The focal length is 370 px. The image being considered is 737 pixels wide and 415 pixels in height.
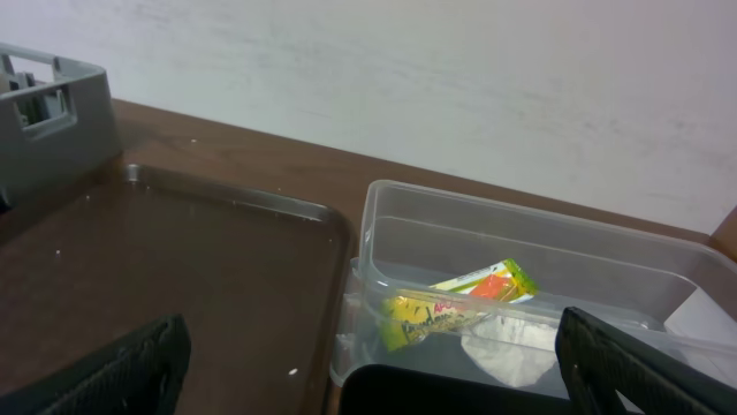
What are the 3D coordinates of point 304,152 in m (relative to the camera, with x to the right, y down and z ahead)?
(-0.094, -0.082, 0.581)

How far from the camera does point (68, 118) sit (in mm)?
388

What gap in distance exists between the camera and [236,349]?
26.7 centimetres

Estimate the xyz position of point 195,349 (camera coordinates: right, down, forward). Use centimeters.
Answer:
(-11.9, 10.1, 26.1)

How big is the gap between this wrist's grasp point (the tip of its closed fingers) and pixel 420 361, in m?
0.196

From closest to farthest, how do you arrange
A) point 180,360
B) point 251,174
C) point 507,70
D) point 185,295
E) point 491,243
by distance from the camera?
point 180,360, point 185,295, point 491,243, point 251,174, point 507,70

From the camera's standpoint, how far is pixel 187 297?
29.7cm

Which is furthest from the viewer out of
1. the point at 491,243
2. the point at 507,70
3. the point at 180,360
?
the point at 507,70

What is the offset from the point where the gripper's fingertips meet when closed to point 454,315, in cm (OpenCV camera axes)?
(5.9, 3.7, 14.9)

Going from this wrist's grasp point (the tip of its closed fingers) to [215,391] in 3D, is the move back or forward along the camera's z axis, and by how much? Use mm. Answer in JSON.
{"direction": "forward", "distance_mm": 145}

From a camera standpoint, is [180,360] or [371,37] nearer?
[180,360]

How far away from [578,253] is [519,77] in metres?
0.307

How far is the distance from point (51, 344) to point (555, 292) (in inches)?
16.71

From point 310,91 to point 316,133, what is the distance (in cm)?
6.7

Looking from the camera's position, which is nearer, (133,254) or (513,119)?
(133,254)

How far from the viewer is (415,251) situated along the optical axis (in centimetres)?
36.2

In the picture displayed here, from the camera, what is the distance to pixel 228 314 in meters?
0.292

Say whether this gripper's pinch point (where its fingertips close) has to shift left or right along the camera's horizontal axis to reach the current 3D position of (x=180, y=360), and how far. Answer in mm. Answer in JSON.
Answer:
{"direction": "left", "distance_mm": 46}

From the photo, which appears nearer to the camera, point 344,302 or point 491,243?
point 344,302

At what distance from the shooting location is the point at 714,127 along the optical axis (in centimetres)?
55.1

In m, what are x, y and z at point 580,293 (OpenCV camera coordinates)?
(0.220, 0.089, 0.378)

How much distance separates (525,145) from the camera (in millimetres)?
593

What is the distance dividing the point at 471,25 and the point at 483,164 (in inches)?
8.32

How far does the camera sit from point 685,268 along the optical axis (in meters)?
0.341

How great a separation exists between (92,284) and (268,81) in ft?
1.292

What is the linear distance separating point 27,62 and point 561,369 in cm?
65.1

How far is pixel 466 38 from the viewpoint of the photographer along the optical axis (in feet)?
1.730
